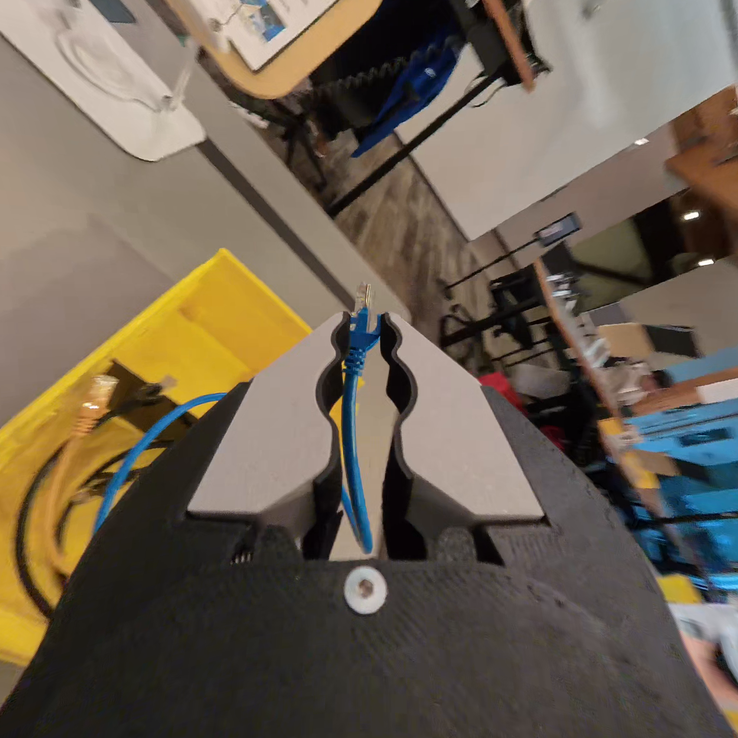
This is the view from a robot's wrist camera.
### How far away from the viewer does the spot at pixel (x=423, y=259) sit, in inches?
About 128.6 in.

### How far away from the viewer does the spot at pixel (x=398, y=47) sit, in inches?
About 59.5 in.

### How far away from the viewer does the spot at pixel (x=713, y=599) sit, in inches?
About 154.4 in.

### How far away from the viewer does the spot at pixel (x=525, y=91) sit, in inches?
About 139.5 in.

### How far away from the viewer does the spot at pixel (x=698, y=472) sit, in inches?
About 108.3 in.

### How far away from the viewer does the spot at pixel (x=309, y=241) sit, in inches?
About 25.0 in.

